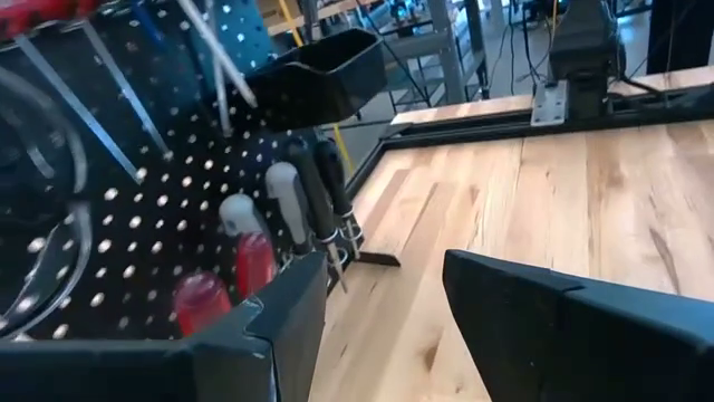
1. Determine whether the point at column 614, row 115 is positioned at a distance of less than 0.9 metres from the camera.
yes
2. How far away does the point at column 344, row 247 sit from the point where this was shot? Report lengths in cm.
41.6 centimetres
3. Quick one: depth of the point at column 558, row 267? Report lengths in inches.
15.5 inches
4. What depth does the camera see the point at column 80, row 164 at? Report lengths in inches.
9.1 inches
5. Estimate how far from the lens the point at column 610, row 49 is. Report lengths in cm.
50.1 centimetres
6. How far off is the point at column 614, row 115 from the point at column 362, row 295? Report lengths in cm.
47.4 centimetres
